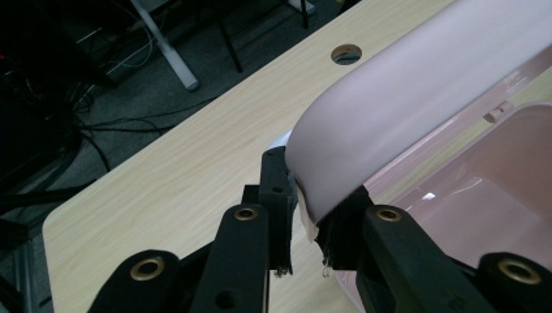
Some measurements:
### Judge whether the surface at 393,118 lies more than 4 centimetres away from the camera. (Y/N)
Y

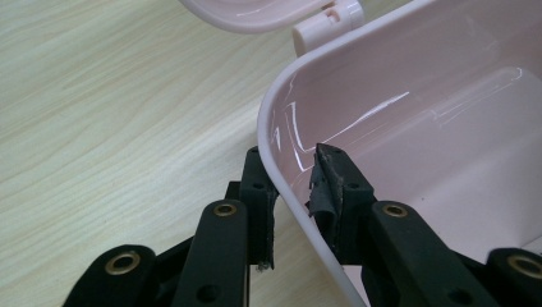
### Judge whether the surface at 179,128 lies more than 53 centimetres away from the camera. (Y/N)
N

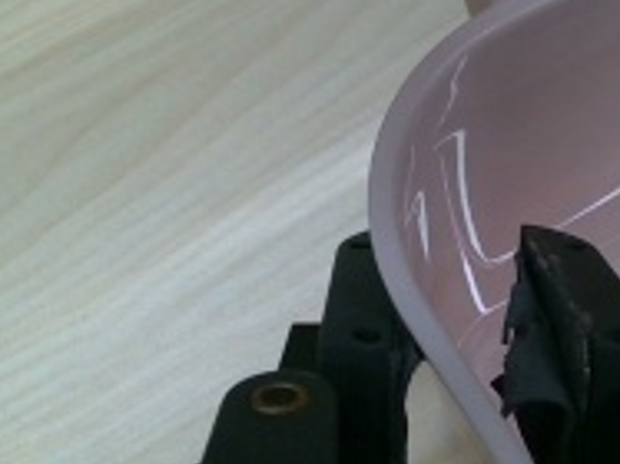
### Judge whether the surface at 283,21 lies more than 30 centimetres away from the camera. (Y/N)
N

